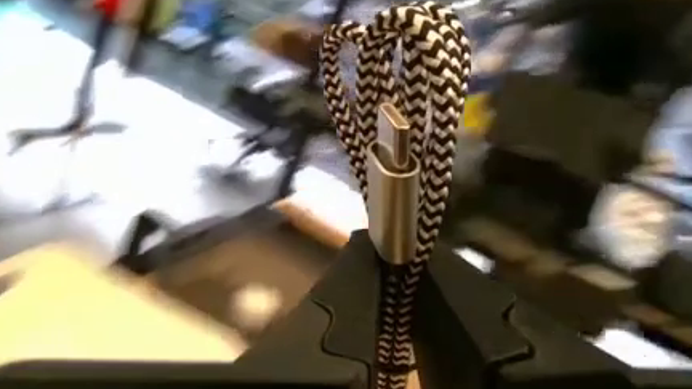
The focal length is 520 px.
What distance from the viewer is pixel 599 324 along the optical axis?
218 millimetres

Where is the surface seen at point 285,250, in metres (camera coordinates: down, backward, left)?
(0.079, -0.747, 0.087)

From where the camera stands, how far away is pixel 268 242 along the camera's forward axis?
0.750 metres

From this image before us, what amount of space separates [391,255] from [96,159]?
3.065 meters

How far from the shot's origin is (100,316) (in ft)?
1.425

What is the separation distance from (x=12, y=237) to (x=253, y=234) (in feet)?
5.518

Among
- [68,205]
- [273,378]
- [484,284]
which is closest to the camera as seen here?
[273,378]

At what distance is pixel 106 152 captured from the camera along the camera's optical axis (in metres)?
2.939

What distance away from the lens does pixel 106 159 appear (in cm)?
285.7

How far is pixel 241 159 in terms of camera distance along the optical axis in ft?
11.238

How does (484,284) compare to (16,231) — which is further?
(16,231)

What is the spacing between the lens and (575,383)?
42 mm

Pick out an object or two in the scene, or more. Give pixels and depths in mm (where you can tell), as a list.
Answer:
- folded black-and-white braided cable (396, 79)
- metal plug (396, 191): 84 mm

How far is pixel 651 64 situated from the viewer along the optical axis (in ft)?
0.742

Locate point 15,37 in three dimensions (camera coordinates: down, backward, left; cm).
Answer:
(-128.7, -406.5, 271.8)

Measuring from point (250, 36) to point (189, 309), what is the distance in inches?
127.20

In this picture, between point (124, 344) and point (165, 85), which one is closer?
point (124, 344)

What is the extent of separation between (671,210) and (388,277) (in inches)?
145.25
